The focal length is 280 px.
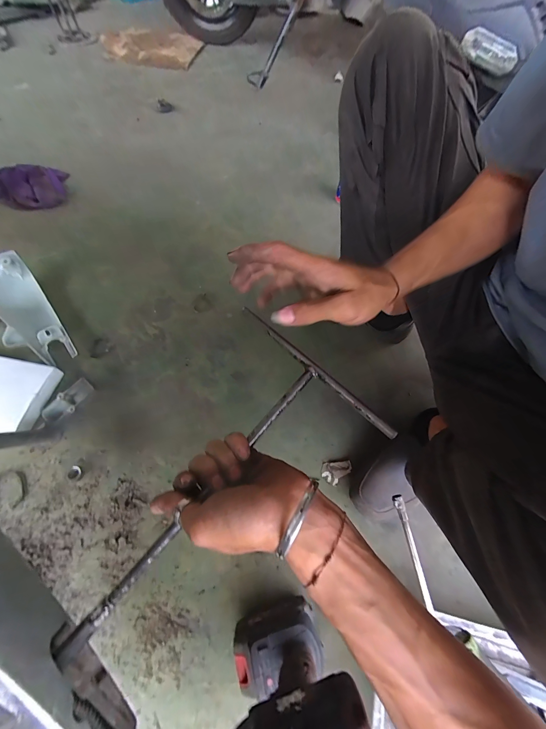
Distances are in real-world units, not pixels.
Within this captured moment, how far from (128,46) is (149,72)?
0.17 m

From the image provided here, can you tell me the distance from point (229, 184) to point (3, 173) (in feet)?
2.19

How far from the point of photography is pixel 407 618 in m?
0.18

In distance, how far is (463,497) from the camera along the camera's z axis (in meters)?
0.27

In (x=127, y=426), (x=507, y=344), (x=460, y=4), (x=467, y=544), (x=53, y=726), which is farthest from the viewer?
(x=460, y=4)

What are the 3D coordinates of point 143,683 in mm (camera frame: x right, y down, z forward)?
(-182, 447, 389)

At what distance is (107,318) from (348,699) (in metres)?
0.72

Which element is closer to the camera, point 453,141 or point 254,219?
point 453,141

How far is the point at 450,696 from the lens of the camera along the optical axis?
0.16m

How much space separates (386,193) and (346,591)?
0.46 meters

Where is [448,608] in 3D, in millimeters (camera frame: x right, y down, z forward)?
(279, 387, 441)

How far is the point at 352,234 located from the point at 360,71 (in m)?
0.21

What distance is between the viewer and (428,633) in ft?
0.58

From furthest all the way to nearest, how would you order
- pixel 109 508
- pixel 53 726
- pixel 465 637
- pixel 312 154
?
1. pixel 312 154
2. pixel 109 508
3. pixel 465 637
4. pixel 53 726

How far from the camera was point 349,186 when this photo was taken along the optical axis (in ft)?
1.51

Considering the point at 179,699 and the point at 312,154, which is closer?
the point at 179,699

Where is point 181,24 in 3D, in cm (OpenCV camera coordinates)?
(-44.0, -163.5, 133.8)

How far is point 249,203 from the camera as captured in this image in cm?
87.1

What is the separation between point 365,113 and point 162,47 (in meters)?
1.60

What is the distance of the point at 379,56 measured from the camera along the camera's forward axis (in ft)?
1.02

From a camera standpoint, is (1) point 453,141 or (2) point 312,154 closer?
(1) point 453,141

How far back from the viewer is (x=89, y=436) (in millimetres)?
525

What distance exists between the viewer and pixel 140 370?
1.903ft
